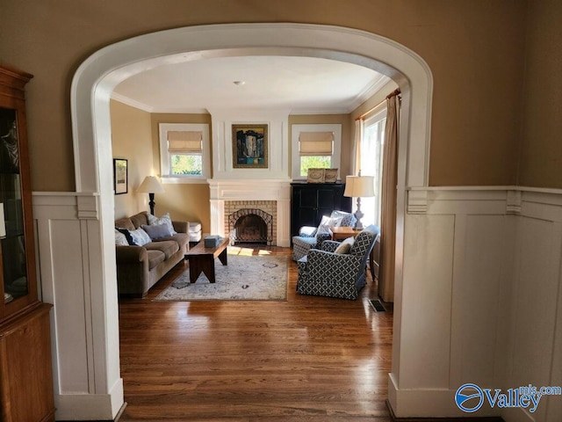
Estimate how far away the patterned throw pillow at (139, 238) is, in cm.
516.4
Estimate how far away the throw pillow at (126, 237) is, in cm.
480.9
